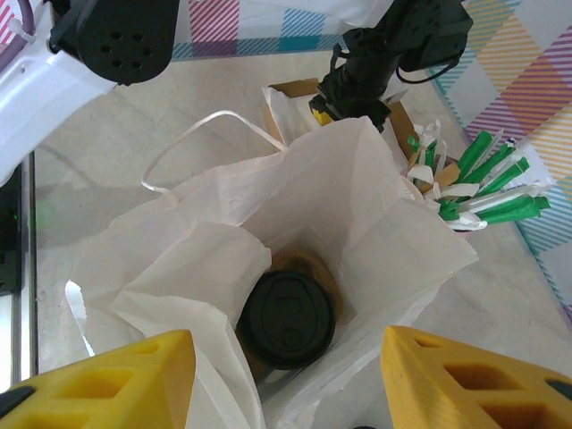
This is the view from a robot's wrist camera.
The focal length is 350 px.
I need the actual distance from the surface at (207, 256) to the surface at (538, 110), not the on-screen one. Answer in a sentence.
In the real scene, the surface at (207, 256) and the surface at (538, 110) are separated by 57.7 centimeters, point to point.

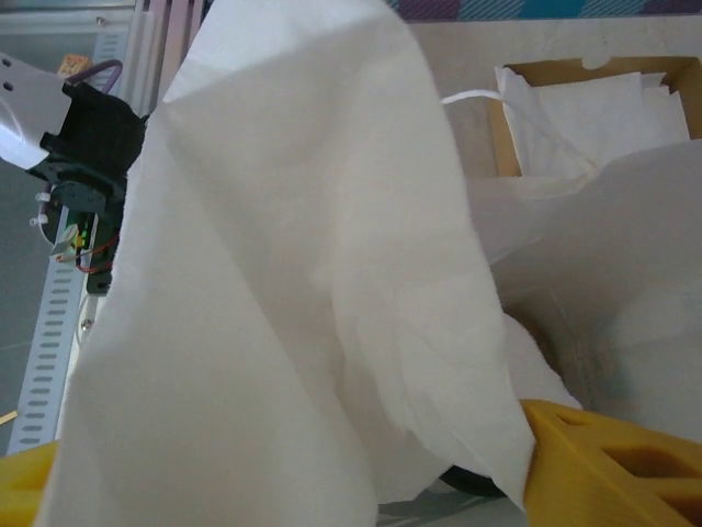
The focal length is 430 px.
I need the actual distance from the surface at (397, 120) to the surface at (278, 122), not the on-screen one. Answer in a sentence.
In the real scene, the surface at (397, 120) and the surface at (278, 122) are separated by 3.0 centimeters, point to point.

